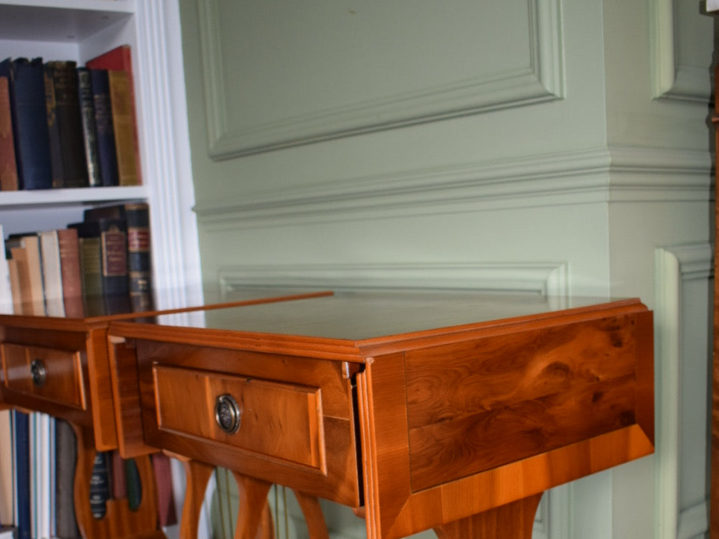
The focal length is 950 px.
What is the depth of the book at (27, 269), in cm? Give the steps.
Edge pixels: (21, 235), (30, 313)
Actual size: about 17.5 cm
Apparent size = sqrt((30 - 21)^2 + (313 - 235)^2) = 79 px
Distance from the camera = focal length * actual size / apparent size = 950 * 17.5 / 79 = 210.4 cm
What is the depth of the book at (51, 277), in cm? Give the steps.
Edge pixels: (48, 231), (56, 315)
Actual size: about 19.1 cm
Apparent size = sqrt((56 - 48)^2 + (315 - 231)^2) = 84 px
Distance from the camera = focal length * actual size / apparent size = 950 * 19.1 / 84 = 216.0 cm
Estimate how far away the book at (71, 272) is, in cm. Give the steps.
Edge pixels: (67, 228), (75, 317)
Actual size: about 20.3 cm
Apparent size = sqrt((75 - 67)^2 + (317 - 228)^2) = 89 px
Distance from the camera = focal length * actual size / apparent size = 950 * 20.3 / 89 = 216.7 cm
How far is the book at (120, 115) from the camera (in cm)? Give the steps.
Edge pixels: (109, 50), (121, 185)
Actual size: about 31.7 cm
Apparent size = sqrt((121 - 109)^2 + (185 - 50)^2) = 136 px
Distance from the camera = focal length * actual size / apparent size = 950 * 31.7 / 136 = 221.4 cm
